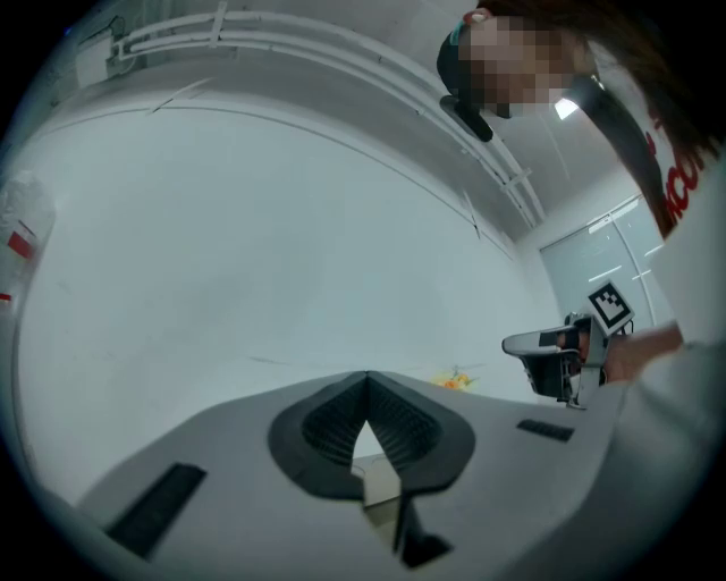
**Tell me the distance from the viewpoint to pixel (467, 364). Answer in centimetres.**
63.8 centimetres

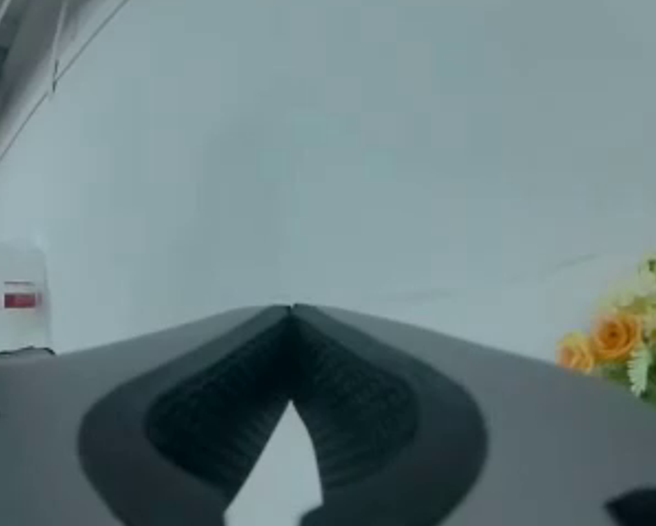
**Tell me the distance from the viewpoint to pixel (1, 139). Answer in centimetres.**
172.0 centimetres

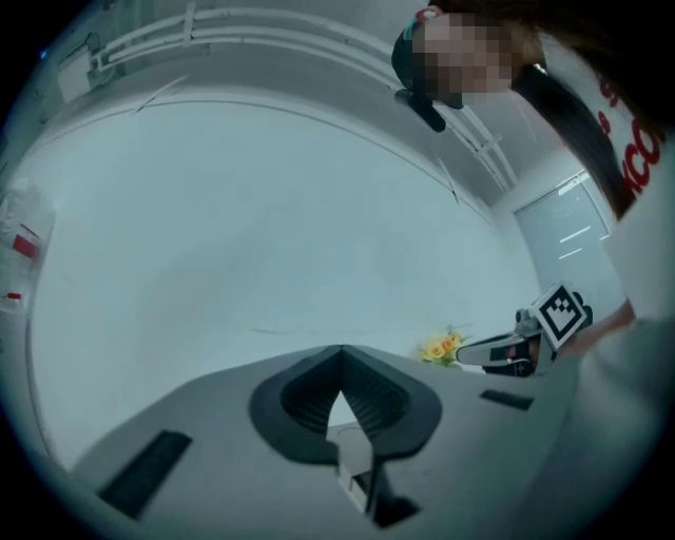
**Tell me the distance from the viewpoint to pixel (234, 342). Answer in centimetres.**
29.6 centimetres

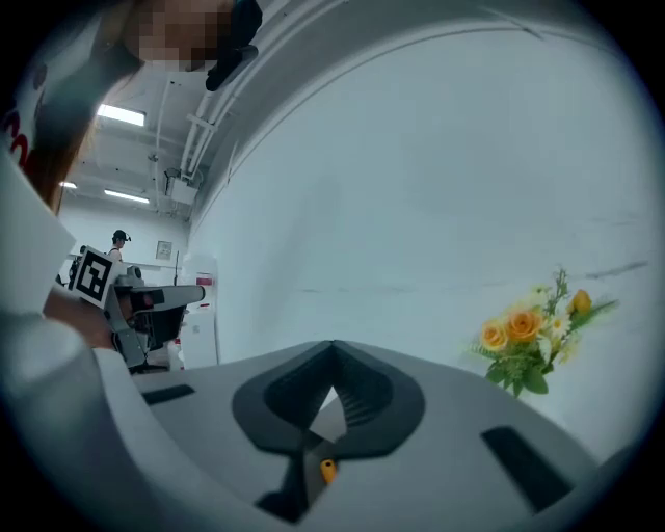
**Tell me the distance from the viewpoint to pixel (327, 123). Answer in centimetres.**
49.6 centimetres

